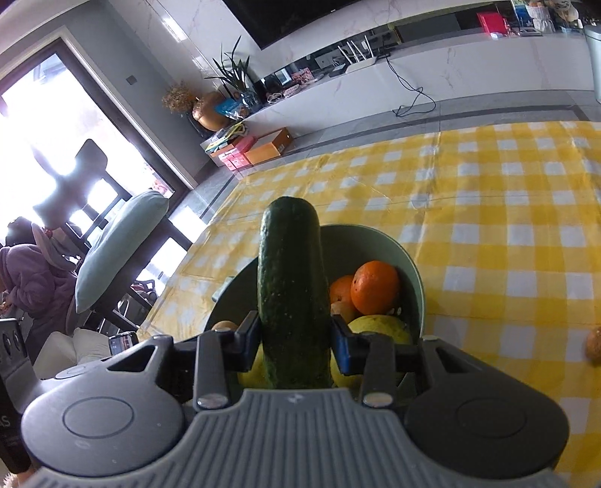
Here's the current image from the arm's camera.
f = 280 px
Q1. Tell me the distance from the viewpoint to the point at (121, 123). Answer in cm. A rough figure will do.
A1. about 202 cm

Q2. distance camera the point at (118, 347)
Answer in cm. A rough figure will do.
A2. about 29 cm

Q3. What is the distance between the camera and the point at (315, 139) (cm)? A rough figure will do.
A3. about 170 cm

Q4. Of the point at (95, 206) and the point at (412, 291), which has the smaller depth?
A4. the point at (412, 291)

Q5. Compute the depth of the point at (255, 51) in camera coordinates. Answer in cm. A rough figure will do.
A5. about 165 cm

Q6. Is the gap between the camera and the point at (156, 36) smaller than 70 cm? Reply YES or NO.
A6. NO

